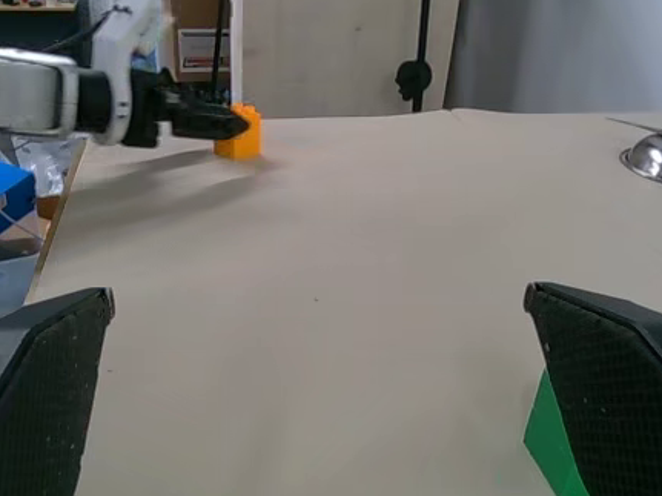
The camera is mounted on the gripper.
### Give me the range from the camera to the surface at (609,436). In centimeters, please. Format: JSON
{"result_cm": 8.1}

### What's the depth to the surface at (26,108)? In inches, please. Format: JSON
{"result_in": 16.0}

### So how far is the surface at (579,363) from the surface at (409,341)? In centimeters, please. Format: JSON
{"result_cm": 22.7}

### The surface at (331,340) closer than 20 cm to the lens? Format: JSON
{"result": false}

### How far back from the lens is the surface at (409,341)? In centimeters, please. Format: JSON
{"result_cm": 31.4}

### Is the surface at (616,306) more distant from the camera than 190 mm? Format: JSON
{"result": false}

